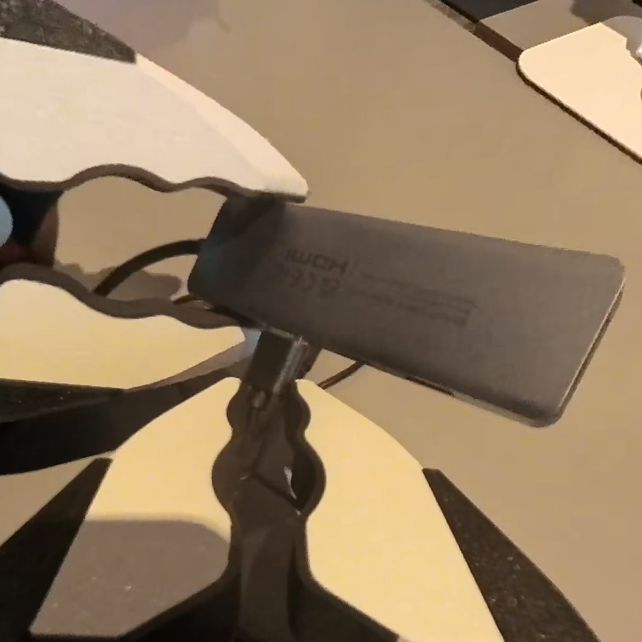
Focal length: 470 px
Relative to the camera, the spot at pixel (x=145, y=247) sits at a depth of 23.3cm.
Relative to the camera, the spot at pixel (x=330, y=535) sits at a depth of 7.2cm.
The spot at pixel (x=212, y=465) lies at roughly 8.7cm from the camera.
